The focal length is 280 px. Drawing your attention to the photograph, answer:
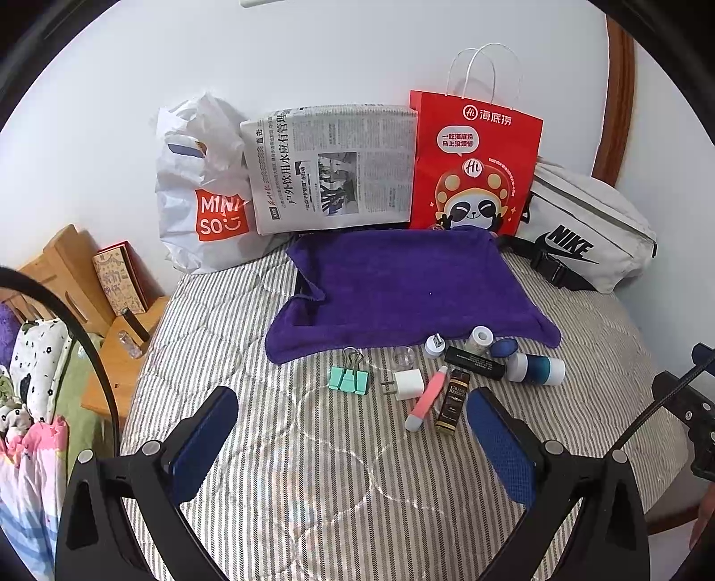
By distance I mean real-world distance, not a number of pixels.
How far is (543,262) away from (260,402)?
0.518m

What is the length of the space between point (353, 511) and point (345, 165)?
45.5cm

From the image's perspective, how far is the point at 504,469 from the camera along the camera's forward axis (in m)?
0.069

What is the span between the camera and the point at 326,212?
0.417 metres

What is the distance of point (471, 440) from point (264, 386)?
0.796 feet

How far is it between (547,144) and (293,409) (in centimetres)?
71.6

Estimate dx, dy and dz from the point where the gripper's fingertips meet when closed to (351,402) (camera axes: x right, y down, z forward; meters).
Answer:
(-0.002, 0.067, 0.161)

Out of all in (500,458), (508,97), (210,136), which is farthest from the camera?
(508,97)

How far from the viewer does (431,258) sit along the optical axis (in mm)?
453

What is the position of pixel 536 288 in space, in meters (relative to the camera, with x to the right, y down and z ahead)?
(0.326, -0.037, 0.409)

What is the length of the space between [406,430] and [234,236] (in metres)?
0.366

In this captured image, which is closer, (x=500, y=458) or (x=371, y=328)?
(x=500, y=458)

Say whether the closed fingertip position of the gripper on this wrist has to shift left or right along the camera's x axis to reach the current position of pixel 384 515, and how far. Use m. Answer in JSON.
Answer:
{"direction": "right", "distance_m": 0.030}

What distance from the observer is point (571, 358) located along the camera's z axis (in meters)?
0.305

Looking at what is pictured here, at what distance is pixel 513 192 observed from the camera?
40.9cm

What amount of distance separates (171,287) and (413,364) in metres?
0.697

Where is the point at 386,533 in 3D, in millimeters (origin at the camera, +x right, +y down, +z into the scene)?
(31, 207, 191)

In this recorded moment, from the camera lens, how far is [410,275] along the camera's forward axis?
0.425m

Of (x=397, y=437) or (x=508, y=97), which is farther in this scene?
(x=508, y=97)

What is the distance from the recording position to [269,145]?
0.352 meters

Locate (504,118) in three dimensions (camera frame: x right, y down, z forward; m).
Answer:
(0.249, -0.314, 0.318)

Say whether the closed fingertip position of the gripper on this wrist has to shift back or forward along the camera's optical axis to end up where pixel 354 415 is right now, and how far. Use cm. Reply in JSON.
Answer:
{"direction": "forward", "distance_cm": 14.9}

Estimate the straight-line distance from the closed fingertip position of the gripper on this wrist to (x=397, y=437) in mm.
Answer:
170

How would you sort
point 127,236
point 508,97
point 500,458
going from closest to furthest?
point 500,458 → point 508,97 → point 127,236

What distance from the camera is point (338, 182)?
1.328ft

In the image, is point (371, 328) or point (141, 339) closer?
point (371, 328)

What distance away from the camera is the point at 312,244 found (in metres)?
0.444
